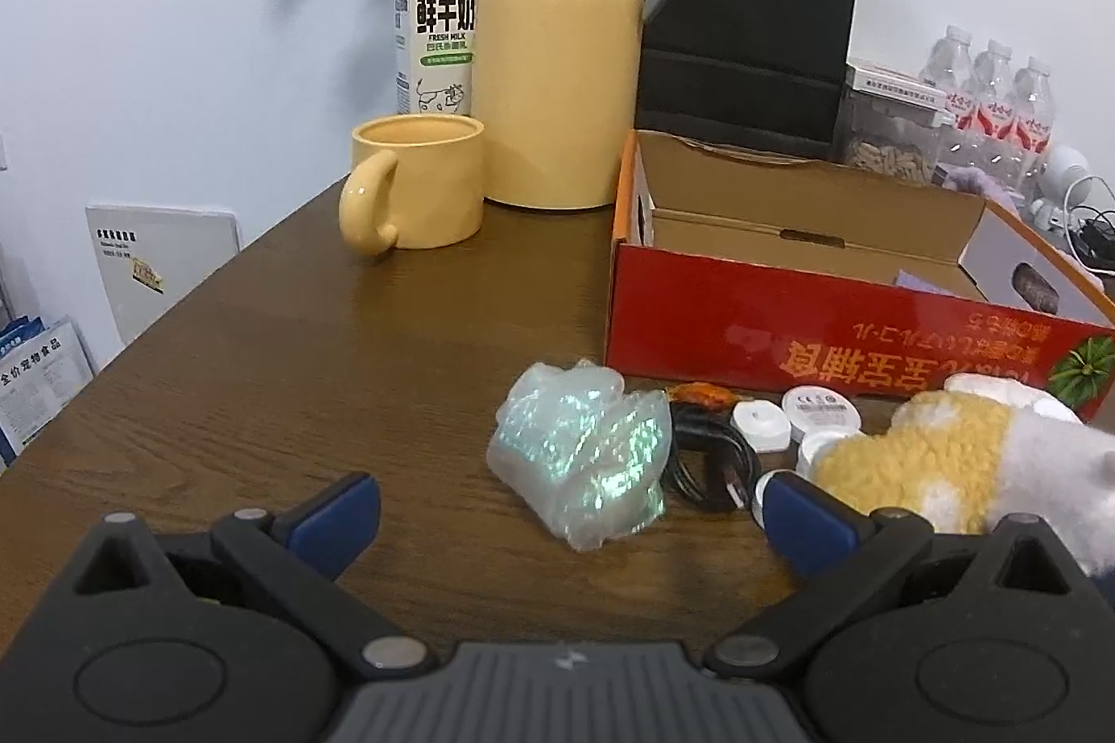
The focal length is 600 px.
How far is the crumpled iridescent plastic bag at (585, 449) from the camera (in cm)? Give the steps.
Physical span ≈ 6.0 cm
Edge pixels: (549, 531), (619, 375)
Span in the image = √((619 - 549)² + (531 - 375)²) = 171 px
Distance = focal length · physical span / span in the image = 600 · 6.0 / 171 = 21.1 cm
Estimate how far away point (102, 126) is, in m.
0.789
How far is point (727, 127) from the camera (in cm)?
56.9
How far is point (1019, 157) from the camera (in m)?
0.567
